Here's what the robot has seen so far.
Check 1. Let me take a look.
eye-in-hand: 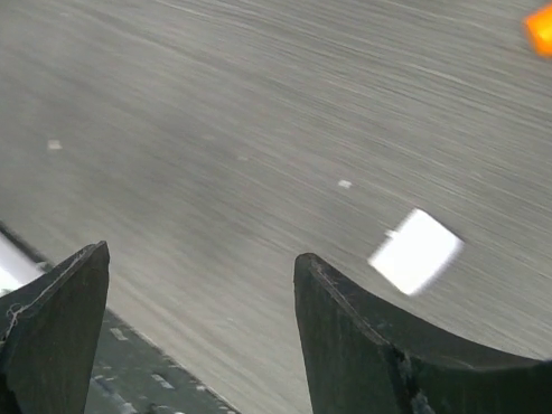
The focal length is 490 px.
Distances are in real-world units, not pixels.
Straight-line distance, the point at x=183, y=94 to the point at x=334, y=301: 33 cm.
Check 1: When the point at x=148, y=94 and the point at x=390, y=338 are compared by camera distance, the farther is the point at x=148, y=94.
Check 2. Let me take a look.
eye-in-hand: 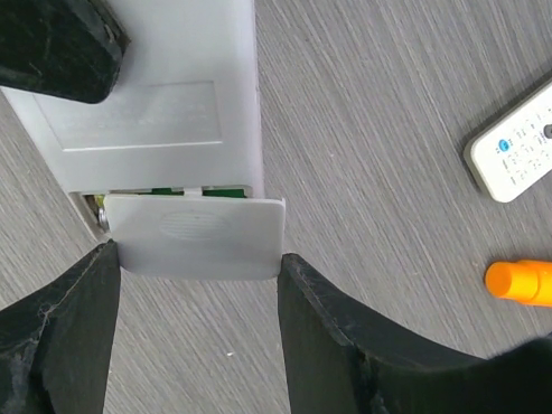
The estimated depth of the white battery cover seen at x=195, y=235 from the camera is 14 cm.
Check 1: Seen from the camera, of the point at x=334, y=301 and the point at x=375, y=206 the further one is the point at x=375, y=206.
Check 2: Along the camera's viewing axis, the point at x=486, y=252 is 37 cm out.
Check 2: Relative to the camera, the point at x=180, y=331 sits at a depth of 31 cm.
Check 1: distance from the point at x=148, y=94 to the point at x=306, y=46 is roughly 14 cm
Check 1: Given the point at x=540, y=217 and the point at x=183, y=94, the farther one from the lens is the point at x=183, y=94.
